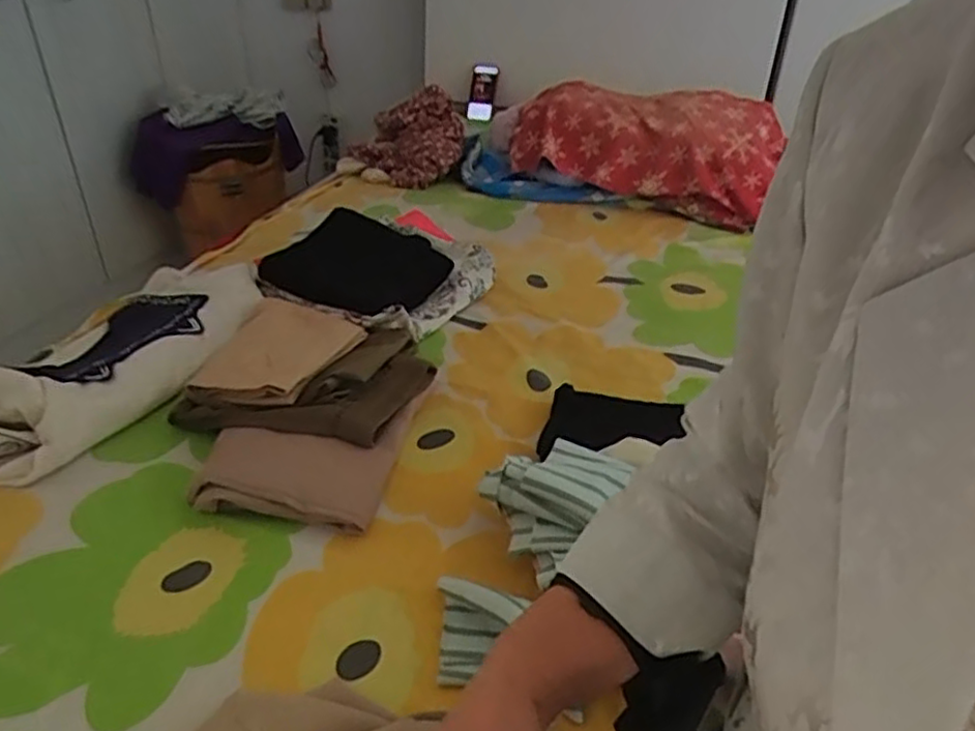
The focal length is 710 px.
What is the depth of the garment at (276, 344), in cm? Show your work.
Opposite edges: (187, 393), (366, 332)
Actual span ~ 26.0 cm
Span in the image = sqrt((366 - 187)**2 + (393 - 332)**2) = 189 px
Distance from the camera = focal length * actual span / span in the image = 710 * 26.0 / 189 = 97.7 cm
